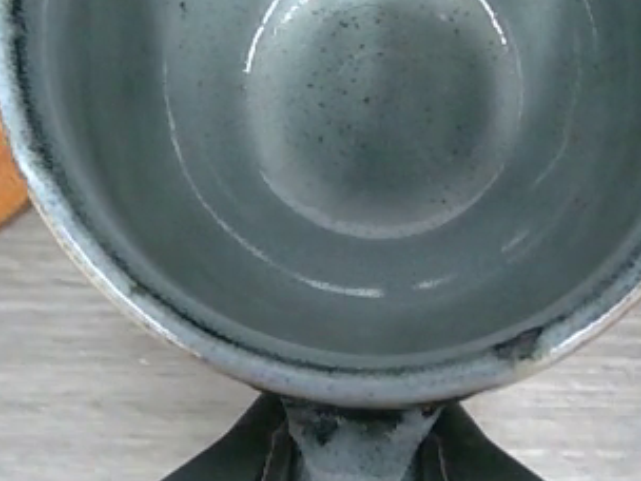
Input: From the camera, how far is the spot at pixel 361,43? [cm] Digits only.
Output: 13.2
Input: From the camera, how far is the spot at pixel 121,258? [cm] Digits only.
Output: 9.4
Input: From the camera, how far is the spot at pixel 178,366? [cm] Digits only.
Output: 21.4
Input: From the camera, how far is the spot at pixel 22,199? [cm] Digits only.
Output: 20.2
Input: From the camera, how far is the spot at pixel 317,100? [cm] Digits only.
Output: 13.2
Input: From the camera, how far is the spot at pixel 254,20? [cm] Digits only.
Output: 12.9
